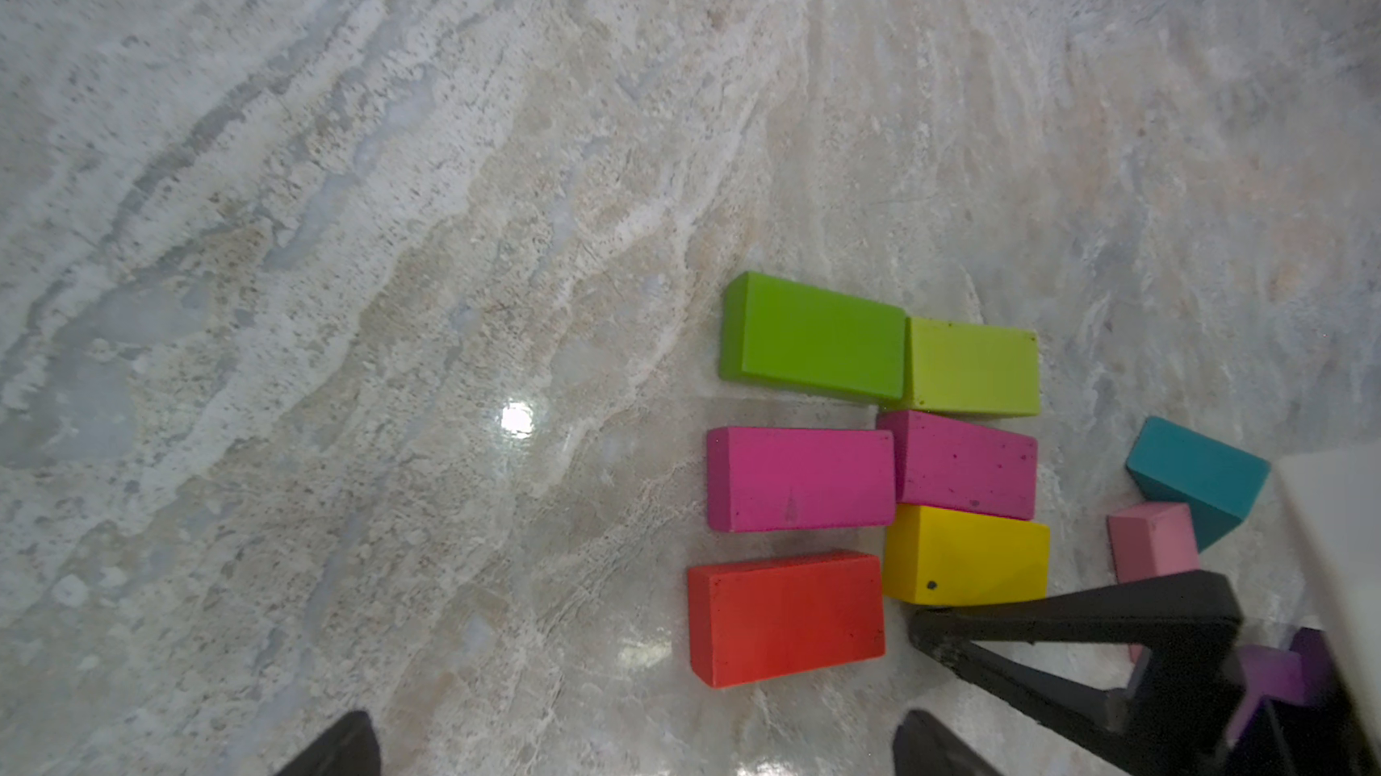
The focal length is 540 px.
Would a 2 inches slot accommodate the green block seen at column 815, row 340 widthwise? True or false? True
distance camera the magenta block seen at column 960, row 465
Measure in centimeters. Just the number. 18.4
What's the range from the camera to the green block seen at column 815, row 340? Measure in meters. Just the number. 0.168
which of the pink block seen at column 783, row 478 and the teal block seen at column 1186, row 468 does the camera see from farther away teal block
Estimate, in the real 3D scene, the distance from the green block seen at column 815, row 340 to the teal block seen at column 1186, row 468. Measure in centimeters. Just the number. 19.1
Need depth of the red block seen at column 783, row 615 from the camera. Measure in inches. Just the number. 6.3
